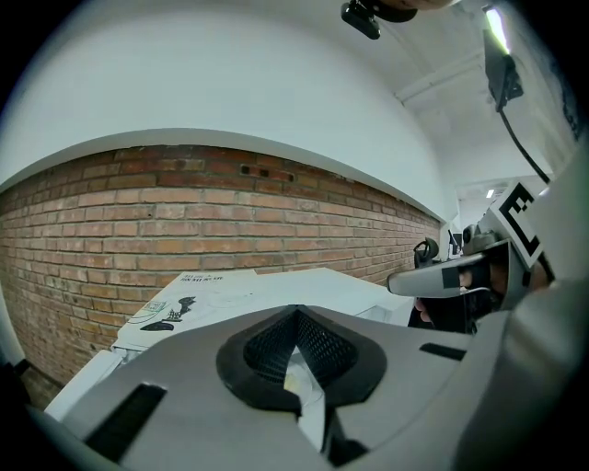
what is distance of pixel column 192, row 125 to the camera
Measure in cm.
approx. 29.1 cm

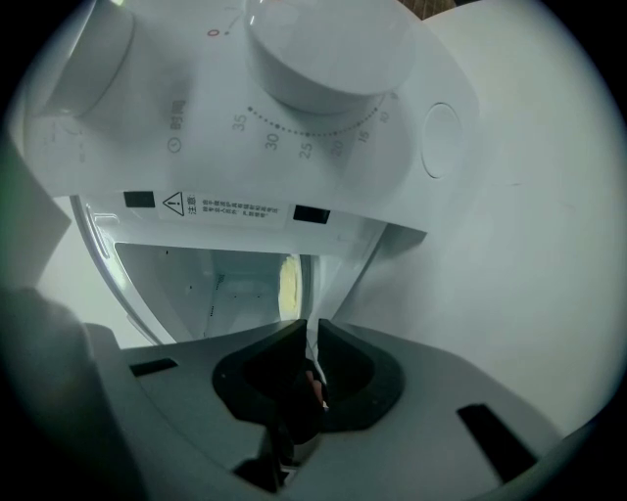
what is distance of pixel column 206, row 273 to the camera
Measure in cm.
approx. 31.7 cm

